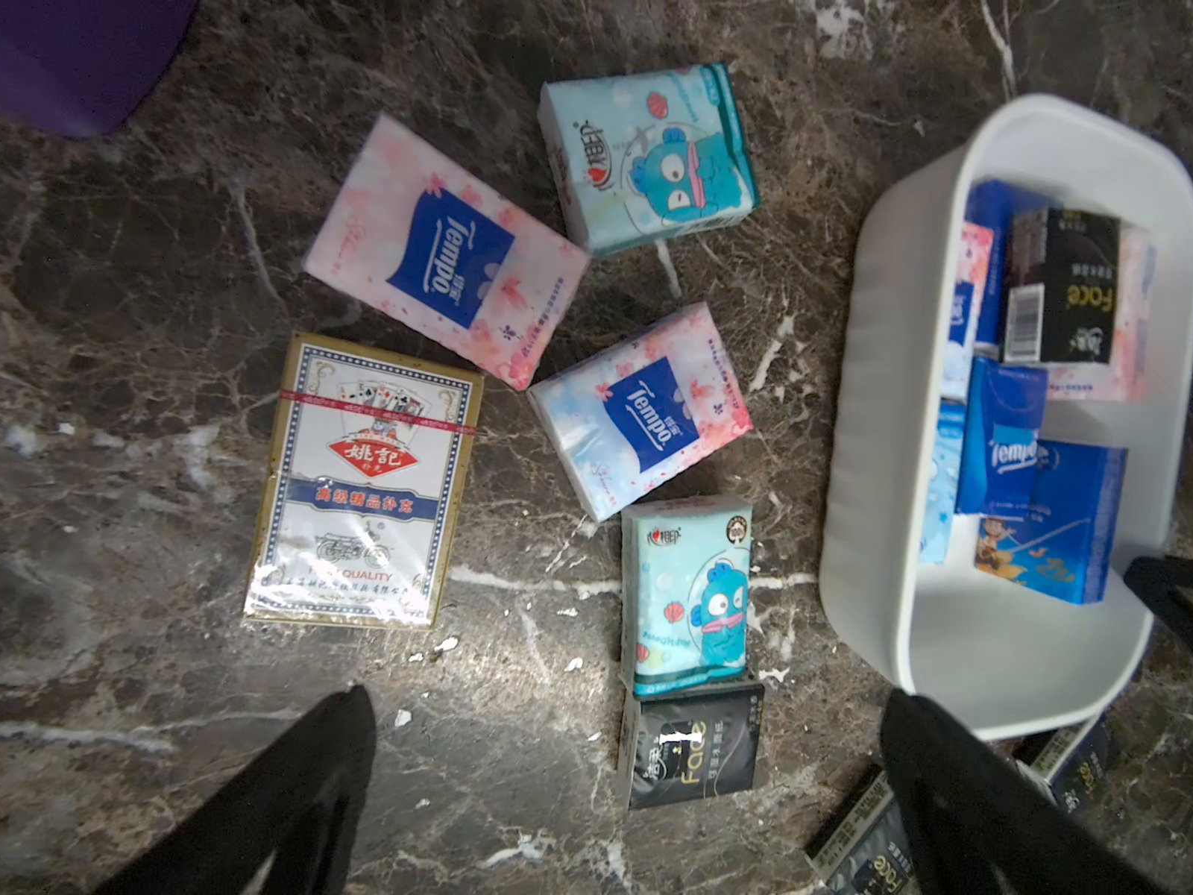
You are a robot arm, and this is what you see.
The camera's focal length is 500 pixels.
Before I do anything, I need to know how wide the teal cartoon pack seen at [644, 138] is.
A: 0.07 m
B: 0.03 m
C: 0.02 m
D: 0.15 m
A
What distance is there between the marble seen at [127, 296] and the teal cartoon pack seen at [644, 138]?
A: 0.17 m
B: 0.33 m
A
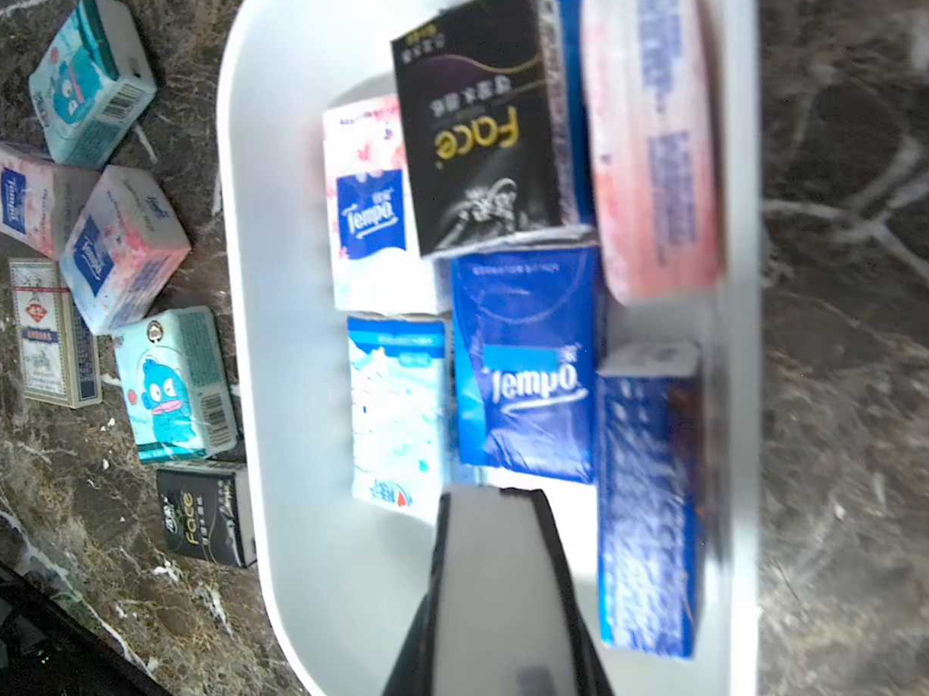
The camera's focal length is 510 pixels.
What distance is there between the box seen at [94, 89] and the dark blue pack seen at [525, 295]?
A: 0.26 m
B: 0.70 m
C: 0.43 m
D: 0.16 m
A
